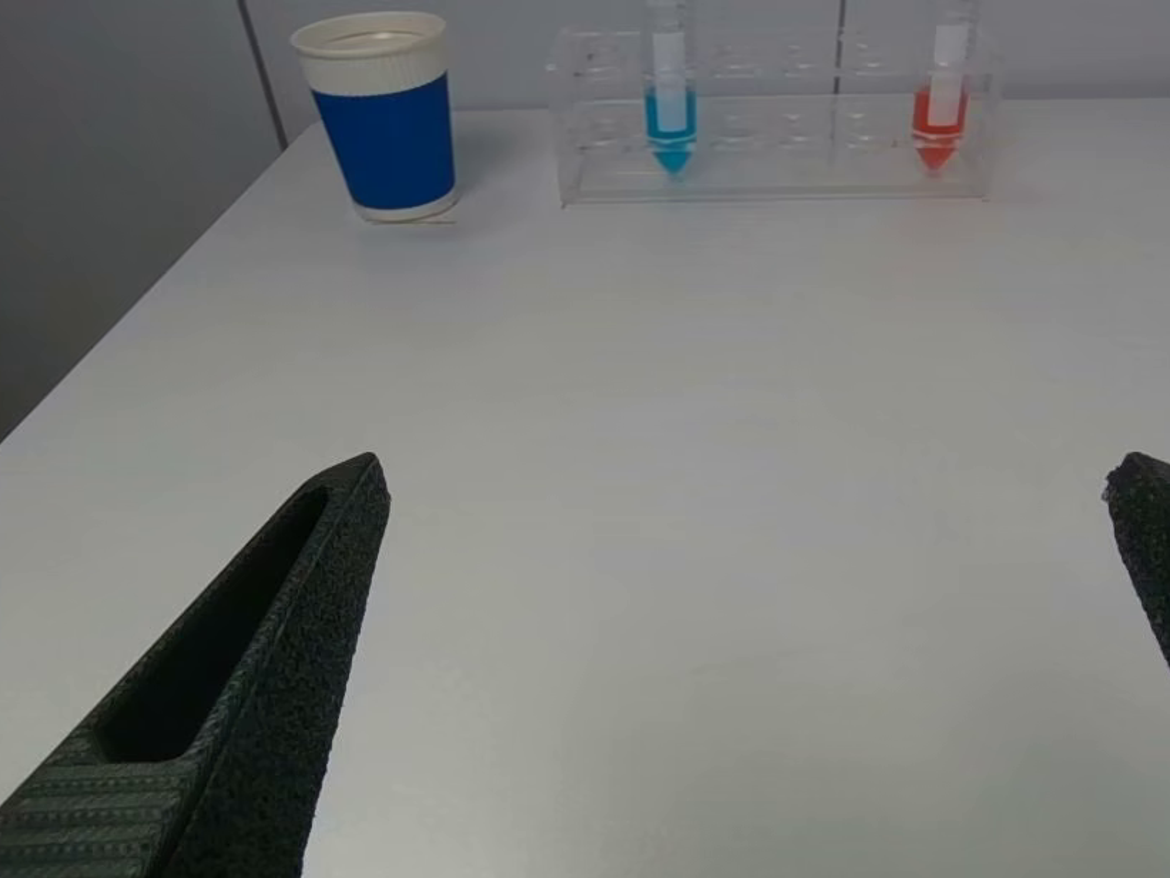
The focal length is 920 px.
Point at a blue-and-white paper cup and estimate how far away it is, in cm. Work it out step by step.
Location: (372, 54)
Opposite edges: (323, 121), (448, 113)
Apparent size = √((448 − 323)² + (121 − 113)²) = 125 px
Actual size ≈ 6.4 cm
Depth = focal length × actual size ÷ apparent size = 920 × 6.4 ÷ 125 = 47.1 cm
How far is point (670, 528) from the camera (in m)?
0.312
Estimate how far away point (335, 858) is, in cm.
22.5
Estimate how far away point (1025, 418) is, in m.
0.353
